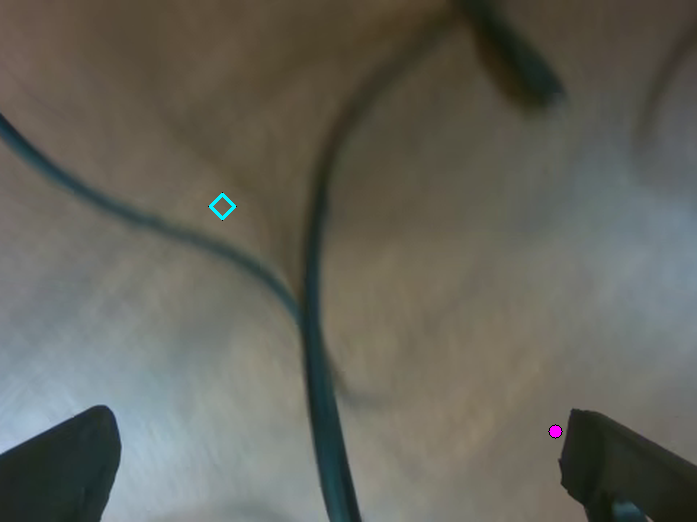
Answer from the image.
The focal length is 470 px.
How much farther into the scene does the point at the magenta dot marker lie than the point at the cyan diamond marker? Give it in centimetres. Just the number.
2.5
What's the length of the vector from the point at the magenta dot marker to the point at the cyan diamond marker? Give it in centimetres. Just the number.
15.4
